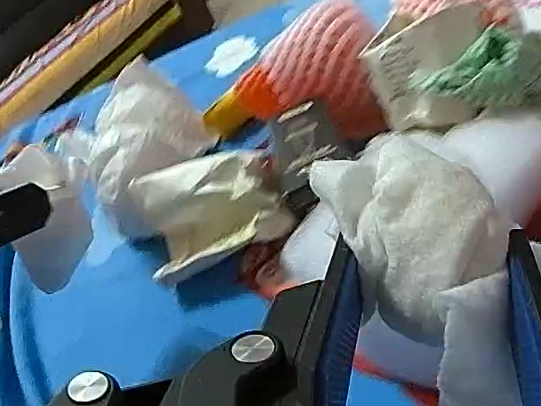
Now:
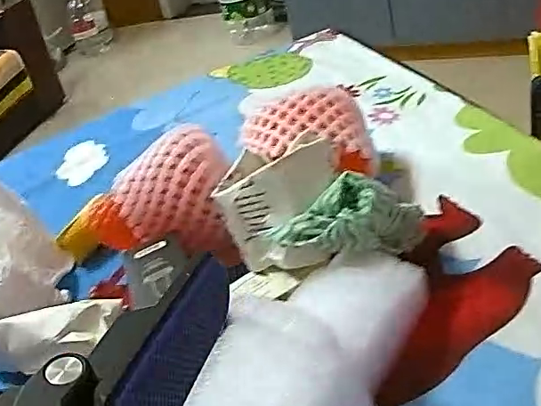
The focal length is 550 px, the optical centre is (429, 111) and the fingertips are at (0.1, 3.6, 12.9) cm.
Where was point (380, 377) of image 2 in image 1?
[521, 218]
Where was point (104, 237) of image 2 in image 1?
[250, 108]
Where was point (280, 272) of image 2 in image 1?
[424, 130]
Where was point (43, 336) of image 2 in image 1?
[181, 189]
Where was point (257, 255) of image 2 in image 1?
[402, 113]
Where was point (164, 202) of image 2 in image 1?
[311, 66]
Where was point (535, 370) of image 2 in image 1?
out of view
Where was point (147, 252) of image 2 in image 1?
[292, 114]
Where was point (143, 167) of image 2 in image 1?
[291, 35]
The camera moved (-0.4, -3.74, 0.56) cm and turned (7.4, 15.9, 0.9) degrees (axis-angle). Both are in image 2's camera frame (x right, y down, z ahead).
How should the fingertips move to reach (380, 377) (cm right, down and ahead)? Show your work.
In image 1: (521, 218)
Lens distortion: too large to triangulate
Estimated depth ≈ 22.3 cm
Right of the camera ≈ -2.2 cm
Down from the camera ≈ 11.8 cm
Offset = (right, down, depth) - fingertips = (-2.2, 11.8, 22.3) - (0.1, 3.6, 12.9) = (-2.3, 8.2, 9.4) cm
Between the fingers? no
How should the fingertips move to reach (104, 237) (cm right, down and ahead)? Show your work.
In image 1: (250, 108)
Lens distortion: too large to triangulate
Estimated depth ≈ 28.7 cm
Right of the camera ≈ -19.9 cm
Down from the camera ≈ 7.7 cm
Offset = (right, down, depth) - fingertips = (-19.9, 7.7, 28.7) - (0.1, 3.6, 12.9) = (-20.0, 4.1, 15.8) cm
Between the fingers? no
